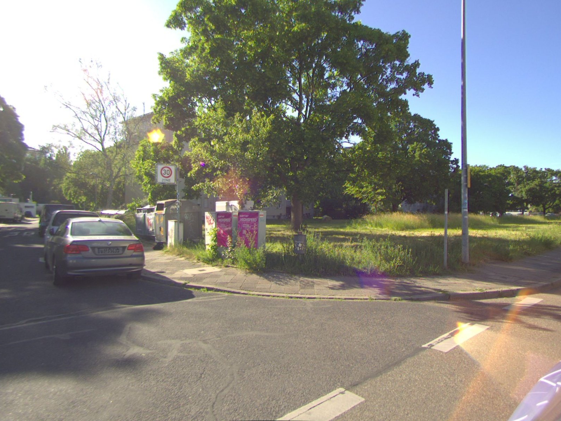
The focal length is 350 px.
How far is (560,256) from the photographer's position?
1197 cm

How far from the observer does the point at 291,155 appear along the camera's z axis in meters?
14.8

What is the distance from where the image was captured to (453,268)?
28.6ft

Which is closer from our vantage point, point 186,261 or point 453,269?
point 453,269

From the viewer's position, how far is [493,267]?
9.21 m

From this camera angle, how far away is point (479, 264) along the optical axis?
342 inches

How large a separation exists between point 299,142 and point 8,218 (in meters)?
45.9

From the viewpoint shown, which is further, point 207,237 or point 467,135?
point 207,237

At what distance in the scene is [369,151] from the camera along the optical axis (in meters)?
17.8

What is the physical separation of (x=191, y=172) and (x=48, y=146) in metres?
24.8

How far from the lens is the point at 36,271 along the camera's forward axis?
869cm

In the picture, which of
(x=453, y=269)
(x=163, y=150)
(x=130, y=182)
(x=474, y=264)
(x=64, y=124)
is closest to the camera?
(x=453, y=269)

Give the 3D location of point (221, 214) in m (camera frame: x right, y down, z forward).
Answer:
(-1.72, 0.13, 9.97)

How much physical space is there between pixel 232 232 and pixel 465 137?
6.72 metres

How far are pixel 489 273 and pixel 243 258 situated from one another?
5896mm

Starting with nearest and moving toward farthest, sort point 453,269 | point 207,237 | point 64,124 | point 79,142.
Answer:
point 453,269 < point 207,237 < point 64,124 < point 79,142

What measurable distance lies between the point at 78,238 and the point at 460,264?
28.9 feet

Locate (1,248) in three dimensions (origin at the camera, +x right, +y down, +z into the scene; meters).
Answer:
(-11.15, 1.48, 13.64)

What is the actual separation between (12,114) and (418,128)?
5116 centimetres

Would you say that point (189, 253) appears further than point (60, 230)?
Yes

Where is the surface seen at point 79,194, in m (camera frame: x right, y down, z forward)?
(-27.49, -2.15, 46.77)

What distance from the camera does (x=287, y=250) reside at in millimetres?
9608

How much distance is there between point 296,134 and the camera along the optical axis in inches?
610
